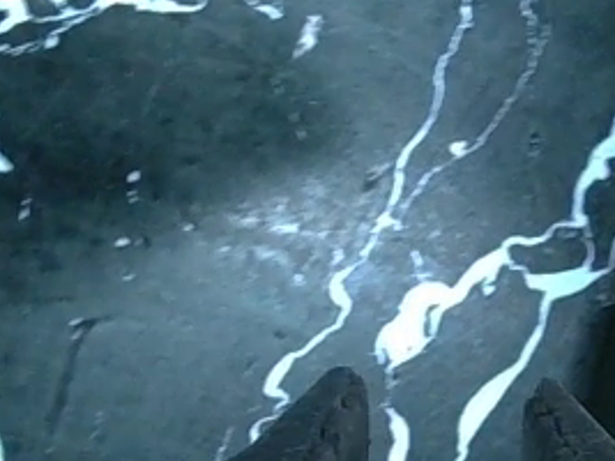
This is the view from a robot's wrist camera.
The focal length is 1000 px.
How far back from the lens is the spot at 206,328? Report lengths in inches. around 7.7 inches
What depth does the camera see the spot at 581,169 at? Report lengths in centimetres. around 20.2 centimetres
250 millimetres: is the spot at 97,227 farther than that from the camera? no
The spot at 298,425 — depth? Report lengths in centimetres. around 12.1 centimetres
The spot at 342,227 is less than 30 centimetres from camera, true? yes
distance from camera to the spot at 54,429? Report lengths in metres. around 0.197 metres
